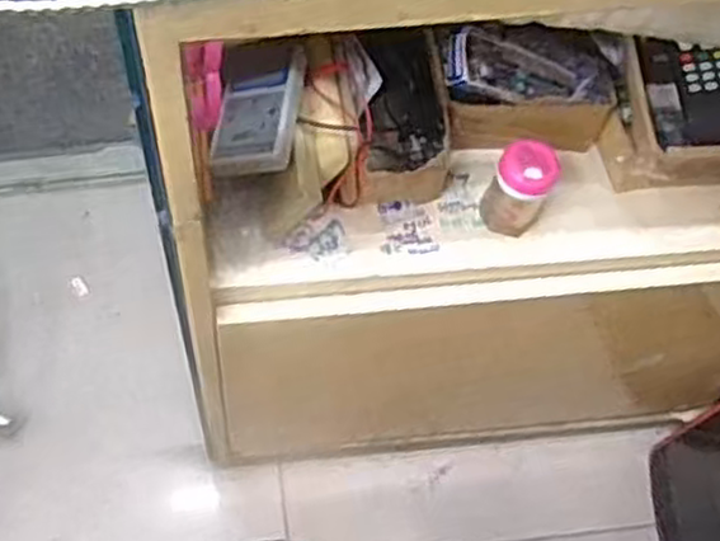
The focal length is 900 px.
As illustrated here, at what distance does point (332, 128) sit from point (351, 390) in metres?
0.55

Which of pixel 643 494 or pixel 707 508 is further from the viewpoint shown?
pixel 643 494

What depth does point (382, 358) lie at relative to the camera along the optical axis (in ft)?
3.93

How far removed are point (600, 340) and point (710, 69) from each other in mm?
633

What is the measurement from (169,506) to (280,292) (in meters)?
0.54

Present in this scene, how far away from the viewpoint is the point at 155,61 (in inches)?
16.25

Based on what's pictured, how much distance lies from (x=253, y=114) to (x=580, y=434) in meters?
0.76

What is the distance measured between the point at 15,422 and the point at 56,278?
0.692 ft

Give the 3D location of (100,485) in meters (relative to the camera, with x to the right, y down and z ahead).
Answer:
(-0.330, 0.271, 1.152)

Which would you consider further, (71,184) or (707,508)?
(71,184)

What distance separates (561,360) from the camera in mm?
1243

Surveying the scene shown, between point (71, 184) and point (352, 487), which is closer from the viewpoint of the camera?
point (352, 487)

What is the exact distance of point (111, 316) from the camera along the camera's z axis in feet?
4.08

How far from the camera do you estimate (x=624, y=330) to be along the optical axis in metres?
1.24

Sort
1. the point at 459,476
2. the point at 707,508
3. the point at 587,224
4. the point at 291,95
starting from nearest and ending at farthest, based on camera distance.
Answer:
the point at 291,95 → the point at 587,224 → the point at 707,508 → the point at 459,476

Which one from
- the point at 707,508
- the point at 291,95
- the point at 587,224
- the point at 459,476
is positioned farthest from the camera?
the point at 459,476

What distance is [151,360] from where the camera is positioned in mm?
1214

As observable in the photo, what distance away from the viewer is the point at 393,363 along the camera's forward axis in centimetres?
120.8

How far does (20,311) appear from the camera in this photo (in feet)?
4.05

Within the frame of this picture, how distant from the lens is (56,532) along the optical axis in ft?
3.71

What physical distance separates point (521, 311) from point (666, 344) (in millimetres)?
182

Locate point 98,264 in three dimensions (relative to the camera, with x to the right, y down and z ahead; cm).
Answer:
(-37.9, -0.8, 127.7)

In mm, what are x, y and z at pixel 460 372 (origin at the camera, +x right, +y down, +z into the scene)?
(128, 131, 1229)
